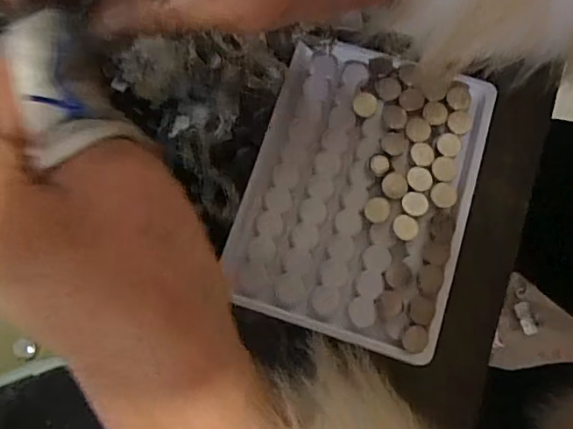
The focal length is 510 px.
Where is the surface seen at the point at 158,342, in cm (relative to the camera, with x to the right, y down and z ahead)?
(-3.2, 3.2, 12.6)

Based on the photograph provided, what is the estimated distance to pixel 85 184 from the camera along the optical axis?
12.8 cm

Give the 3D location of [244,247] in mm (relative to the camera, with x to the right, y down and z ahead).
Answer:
(-18, 14, 216)

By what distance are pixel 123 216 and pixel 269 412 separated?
0.064 meters

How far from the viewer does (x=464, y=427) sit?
212 mm

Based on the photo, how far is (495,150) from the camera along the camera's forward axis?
0.808 ft

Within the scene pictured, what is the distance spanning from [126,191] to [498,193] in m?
0.186

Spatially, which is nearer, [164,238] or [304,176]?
[164,238]

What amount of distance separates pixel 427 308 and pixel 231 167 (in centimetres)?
10.9

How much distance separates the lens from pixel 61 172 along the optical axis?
130 millimetres

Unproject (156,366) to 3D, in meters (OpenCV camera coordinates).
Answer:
(-0.032, 0.038, 0.127)

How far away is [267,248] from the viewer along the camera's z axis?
0.216 m

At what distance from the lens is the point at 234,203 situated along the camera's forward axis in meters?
0.219

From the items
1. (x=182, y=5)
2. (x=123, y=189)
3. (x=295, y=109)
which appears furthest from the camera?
(x=295, y=109)

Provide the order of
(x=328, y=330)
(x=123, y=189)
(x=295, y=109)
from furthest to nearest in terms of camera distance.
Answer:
(x=295, y=109) > (x=328, y=330) > (x=123, y=189)

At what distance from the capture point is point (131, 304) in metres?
0.125

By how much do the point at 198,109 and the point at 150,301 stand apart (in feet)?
0.479

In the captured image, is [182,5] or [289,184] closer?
[182,5]

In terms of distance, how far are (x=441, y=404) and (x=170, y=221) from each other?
0.152 m

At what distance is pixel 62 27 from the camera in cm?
14.4

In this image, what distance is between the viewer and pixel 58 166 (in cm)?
13.1

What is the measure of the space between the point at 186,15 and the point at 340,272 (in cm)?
11.6

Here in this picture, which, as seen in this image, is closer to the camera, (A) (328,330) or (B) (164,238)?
(B) (164,238)
